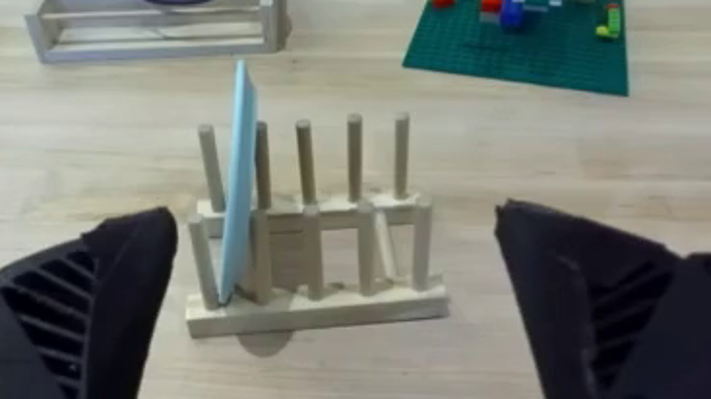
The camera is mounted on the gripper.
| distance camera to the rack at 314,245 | 348 mm |
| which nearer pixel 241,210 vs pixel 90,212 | Pixel 241,210 |
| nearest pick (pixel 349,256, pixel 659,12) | Pixel 349,256 |
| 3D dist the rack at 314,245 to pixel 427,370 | 79 mm |
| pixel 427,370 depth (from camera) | 334 mm |
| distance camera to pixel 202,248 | 314 mm |
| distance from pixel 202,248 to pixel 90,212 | 131 mm |
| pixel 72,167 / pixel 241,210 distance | 205 mm |
